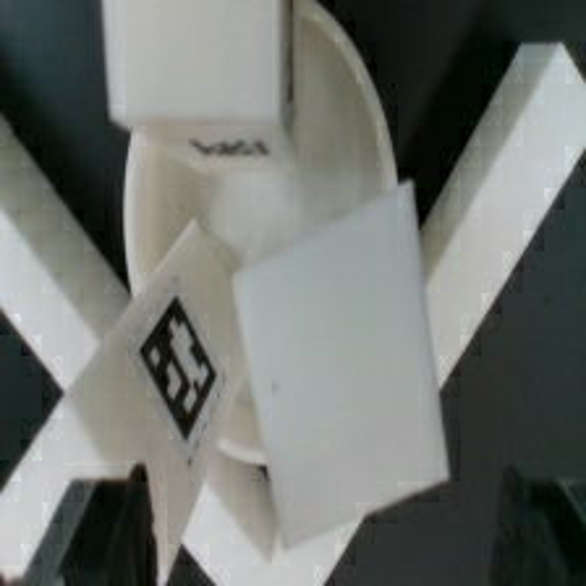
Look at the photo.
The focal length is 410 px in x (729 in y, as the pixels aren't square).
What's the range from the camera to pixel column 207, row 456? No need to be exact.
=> Close to 123 mm.
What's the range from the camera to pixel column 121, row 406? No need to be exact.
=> Close to 107 mm.
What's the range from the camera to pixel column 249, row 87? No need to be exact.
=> Close to 80 mm.
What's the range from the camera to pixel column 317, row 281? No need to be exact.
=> Close to 79 mm.
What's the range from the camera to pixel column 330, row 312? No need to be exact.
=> Close to 80 mm.
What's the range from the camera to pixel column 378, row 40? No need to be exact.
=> Close to 162 mm.
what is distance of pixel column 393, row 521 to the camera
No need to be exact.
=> Pixel column 393, row 521 sits about 199 mm away.
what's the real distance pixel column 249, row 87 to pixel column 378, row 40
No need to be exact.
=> Looks like 97 mm.
